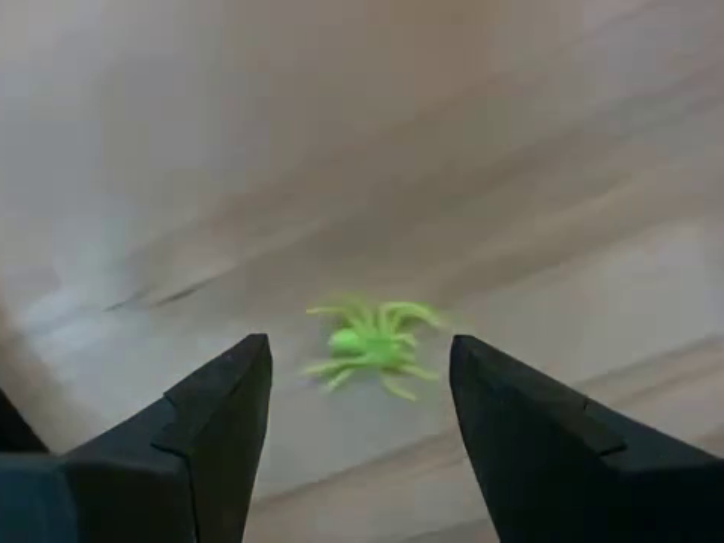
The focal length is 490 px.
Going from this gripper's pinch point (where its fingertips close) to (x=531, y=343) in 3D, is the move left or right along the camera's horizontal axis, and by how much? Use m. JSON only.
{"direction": "right", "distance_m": 0.041}

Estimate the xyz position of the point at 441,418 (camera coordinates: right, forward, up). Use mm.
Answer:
(21, 132, -39)

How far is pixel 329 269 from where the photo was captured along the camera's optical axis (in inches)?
4.59

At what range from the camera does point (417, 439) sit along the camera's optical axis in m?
0.134

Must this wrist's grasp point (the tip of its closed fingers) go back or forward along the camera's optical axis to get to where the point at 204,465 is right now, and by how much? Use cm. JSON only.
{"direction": "back", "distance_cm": 5.1}

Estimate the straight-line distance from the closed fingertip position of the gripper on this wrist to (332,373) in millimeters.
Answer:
19

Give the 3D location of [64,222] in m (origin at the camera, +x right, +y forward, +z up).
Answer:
(-0.070, 0.109, 0.012)

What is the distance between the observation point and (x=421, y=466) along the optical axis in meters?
0.138

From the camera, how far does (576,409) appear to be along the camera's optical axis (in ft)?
0.243

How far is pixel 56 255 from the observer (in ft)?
0.366

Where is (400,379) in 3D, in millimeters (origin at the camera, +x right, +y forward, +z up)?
(10, 128, -28)

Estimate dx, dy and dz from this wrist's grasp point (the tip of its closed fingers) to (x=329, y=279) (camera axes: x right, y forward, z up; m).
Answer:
(-0.009, 0.008, 0.018)

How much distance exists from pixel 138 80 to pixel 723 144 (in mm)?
127

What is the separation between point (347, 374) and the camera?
0.415 feet

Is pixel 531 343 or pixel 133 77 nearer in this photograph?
pixel 133 77

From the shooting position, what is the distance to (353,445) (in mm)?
134

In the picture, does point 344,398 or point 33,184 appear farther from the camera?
point 344,398

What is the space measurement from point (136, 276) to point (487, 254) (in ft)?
0.277

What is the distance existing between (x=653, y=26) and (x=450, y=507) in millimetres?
129

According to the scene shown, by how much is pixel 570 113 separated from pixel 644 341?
0.061 meters

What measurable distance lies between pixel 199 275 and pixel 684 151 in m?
0.112

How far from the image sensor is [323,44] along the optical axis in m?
0.100

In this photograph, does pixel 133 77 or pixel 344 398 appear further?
pixel 344 398

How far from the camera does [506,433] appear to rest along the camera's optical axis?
3.25 inches

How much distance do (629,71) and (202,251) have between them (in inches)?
3.95
